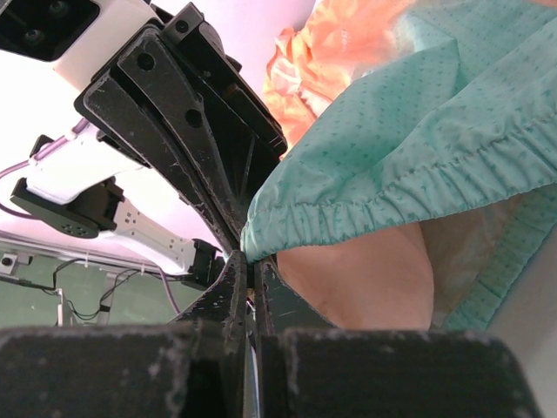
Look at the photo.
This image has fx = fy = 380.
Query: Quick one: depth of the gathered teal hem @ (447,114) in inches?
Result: The gathered teal hem @ (447,114) sits about 6.8 inches away.
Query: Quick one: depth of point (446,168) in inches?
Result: Point (446,168) sits about 6.3 inches away.
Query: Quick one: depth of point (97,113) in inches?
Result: Point (97,113) sits about 6.7 inches away.
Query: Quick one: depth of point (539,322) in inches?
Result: Point (539,322) sits about 7.5 inches away.
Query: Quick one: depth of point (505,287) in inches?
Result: Point (505,287) sits about 8.2 inches away.
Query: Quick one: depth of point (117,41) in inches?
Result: Point (117,41) sits about 6.9 inches away.
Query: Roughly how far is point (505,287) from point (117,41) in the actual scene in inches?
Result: Estimated: 9.4 inches.
